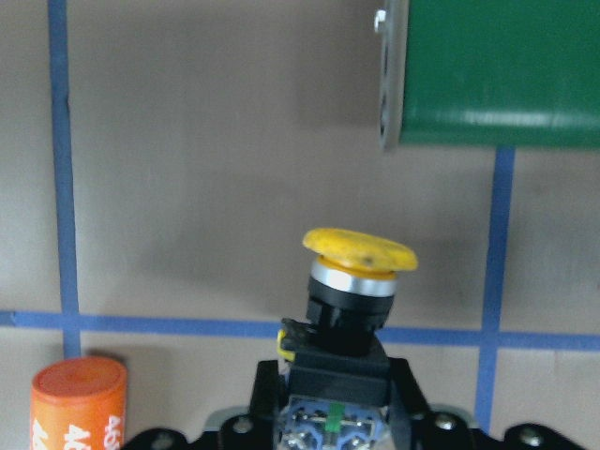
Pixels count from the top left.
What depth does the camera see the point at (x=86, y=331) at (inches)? 9.9 inches
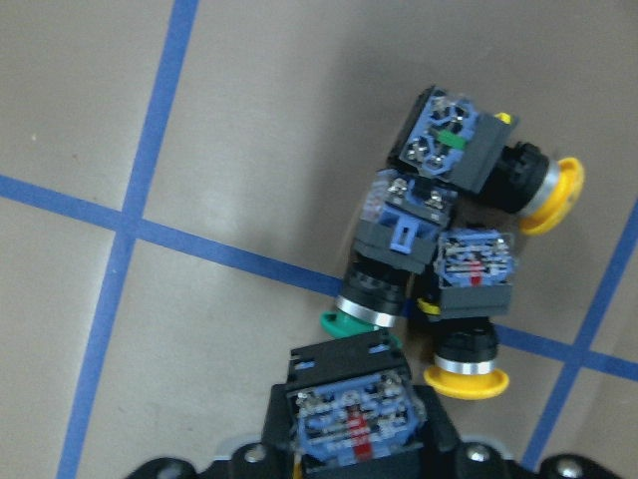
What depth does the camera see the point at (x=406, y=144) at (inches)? 7.5 inches
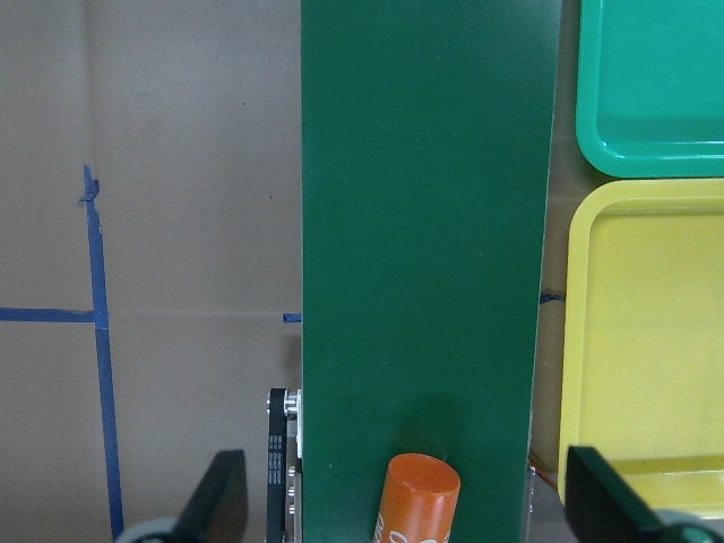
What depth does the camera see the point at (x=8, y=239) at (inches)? 15.1 inches
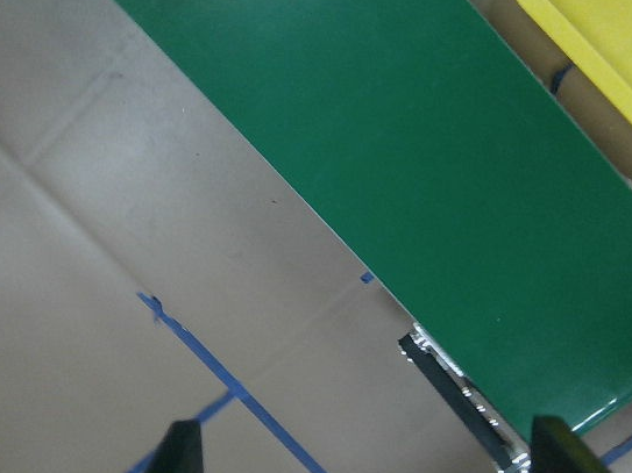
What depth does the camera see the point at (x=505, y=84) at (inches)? 12.1 inches
